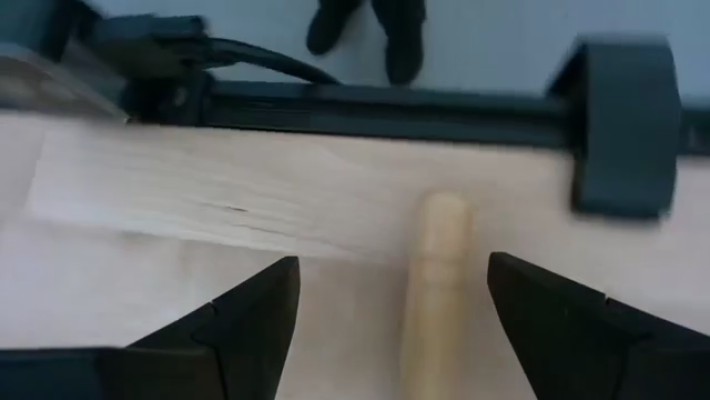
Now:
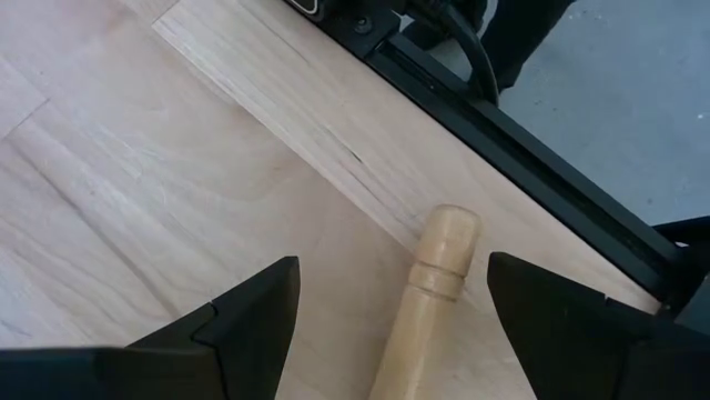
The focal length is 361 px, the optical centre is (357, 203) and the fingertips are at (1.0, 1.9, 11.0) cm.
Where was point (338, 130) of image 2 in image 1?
[213, 197]
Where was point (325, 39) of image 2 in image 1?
[160, 129]
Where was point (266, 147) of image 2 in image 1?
[165, 250]
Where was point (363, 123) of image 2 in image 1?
[230, 177]
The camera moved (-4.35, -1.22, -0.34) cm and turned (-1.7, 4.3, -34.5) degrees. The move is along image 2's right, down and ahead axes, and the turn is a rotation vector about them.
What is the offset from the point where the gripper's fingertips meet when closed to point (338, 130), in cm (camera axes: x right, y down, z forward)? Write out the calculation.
In image 1: (213, 197)
Lens distortion: small
Without the rotation = (213, 197) rotated by (1.7, -4.3, 34.5) degrees = (215, 95)
Disparity in x = 215 - 338 = -123 px
Pixels from centre = 215 - 357 = -142 px
Depth = (focal length · move right - pixels from centre · move ahead) / disparity = (361 · (-4.35) - (-142) · (-0.34)) / (-123) = (-1570.35 - 48.28) / (-123) = -1618.63 / (-123) = 13.2 cm
Right of the camera = (x - centre x) · depth / focal length = (338 - 357) · 13.2 / 361 = -0.7 cm
Down from the camera = (y - centre y) · depth / focal length = (130 - 203) · 13.2 / 361 = -2.7 cm
Offset = (right, down, depth) - fingertips = (-0.7, -2.7, 13.2) - (1.0, 1.9, 11.0) = (-1.7, -4.6, 2.2) cm
Between the fingers? no
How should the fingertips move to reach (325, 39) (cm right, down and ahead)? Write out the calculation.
In image 1: (160, 129)
Lens distortion: small
Without the rotation = (160, 129) rotated by (1.7, -4.3, 34.5) degrees = (208, 3)
Disparity in x = 208 - 325 = -117 px
Pixels from centre = 208 - 357 = -149 px
Depth = (focal length · move right - pixels from centre · move ahead) / disparity = (361 · (-4.35) - (-149) · (-0.34)) / (-117) = (-1570.35 - 50.66) / (-117) = -1621.01 / (-117) = 13.9 cm
Right of the camera = (x - centre x) · depth / focal length = (325 - 357) · 13.9 / 361 = -1.2 cm
Down from the camera = (y - centre y) · depth / focal length = (39 - 203) · 13.9 / 361 = -6.3 cm
Offset = (right, down, depth) - fingertips = (-1.2, -6.3, 13.9) - (1.0, 1.9, 11.0) = (-2.2, -8.2, 2.9) cm
Between the fingers? no
